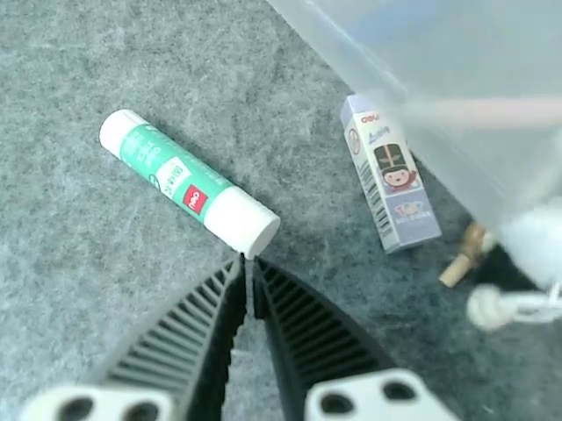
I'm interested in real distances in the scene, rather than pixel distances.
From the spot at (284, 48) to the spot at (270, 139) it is 4.7 centimeters.
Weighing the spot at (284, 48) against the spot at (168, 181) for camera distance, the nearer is the spot at (168, 181).
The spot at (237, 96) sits 18.8 centimeters from the camera.
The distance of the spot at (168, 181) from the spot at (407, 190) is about 9.8 centimeters.
